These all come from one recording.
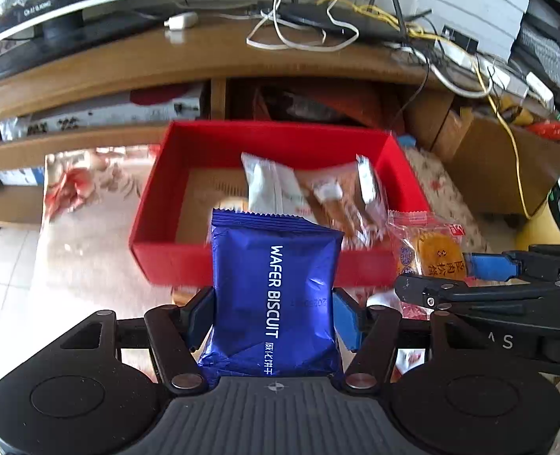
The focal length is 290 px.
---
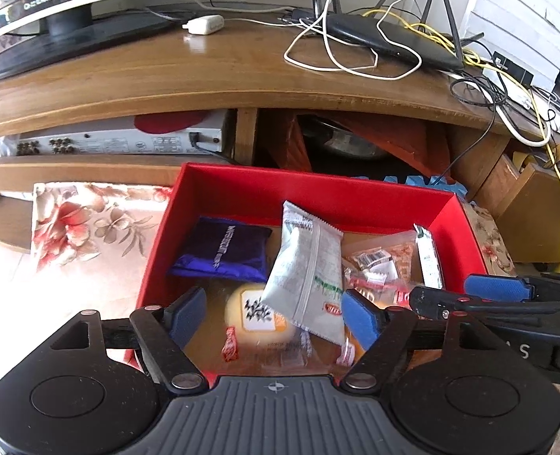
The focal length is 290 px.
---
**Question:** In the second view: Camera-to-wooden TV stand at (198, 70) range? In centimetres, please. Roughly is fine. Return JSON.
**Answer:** {"value_cm": 26}

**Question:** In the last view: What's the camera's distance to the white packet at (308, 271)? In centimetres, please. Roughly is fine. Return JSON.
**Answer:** {"value_cm": 23}

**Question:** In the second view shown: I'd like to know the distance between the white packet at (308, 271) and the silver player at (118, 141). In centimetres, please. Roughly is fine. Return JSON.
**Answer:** {"value_cm": 26}

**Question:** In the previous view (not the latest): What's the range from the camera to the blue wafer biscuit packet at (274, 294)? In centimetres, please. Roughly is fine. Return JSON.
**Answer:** {"value_cm": 15}

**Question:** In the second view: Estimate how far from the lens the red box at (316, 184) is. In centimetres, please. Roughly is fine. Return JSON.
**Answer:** {"value_cm": 27}

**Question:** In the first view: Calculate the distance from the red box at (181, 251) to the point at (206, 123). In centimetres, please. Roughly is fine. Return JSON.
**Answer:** {"value_cm": 18}

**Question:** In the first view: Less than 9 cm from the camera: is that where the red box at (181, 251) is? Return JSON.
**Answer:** {"value": false}

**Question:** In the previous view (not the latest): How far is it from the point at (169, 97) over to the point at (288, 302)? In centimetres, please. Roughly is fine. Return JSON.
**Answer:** {"value_cm": 35}

